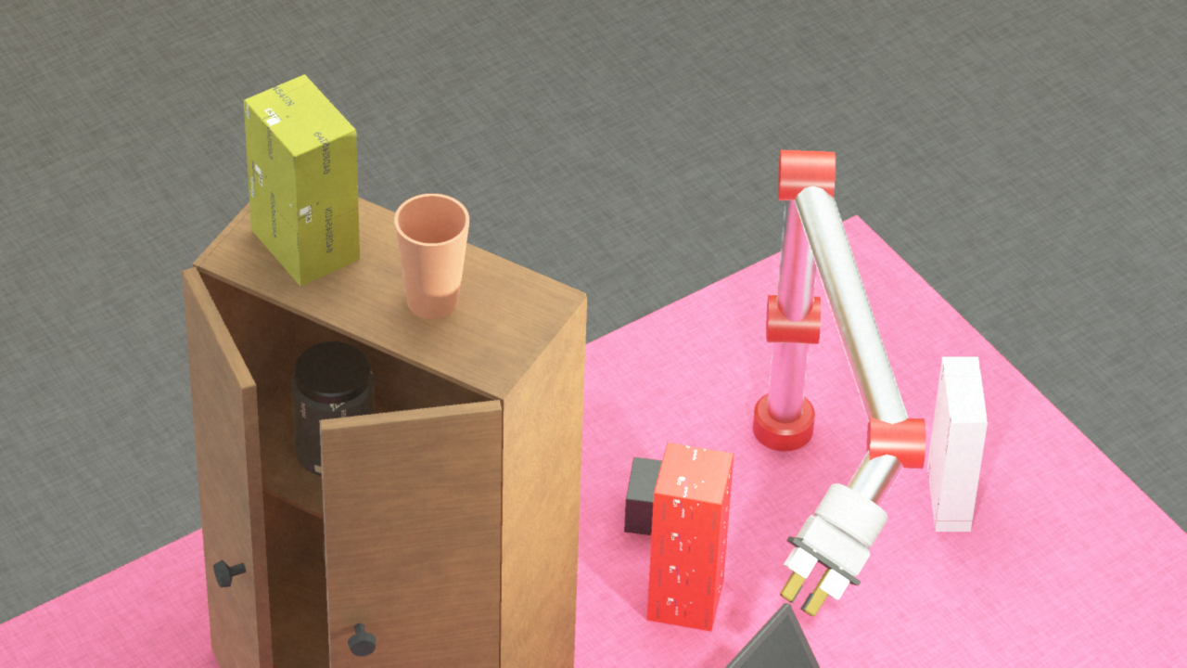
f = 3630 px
The cup at column 432, row 252 or the box at column 956, row 443, farther from camera? Format: JSON
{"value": "box"}
From the camera, how far is the jar at column 327, row 394? (Unit: m) Format: JSON
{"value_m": 3.56}
Point column 823, row 606: more than 1.7 m from the lens or not? Format: JSON
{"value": true}
Has point column 700, row 598 got more than 7 m of space between it and the camera? Format: JSON
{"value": false}
Would you say point column 343, row 162 is behind point column 157, row 535, depth-wise, from the camera's view? Format: JSON
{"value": false}
Point column 514, row 499 or point column 931, row 135: which one is farther away from the camera? Format: JSON
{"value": "point column 931, row 135"}
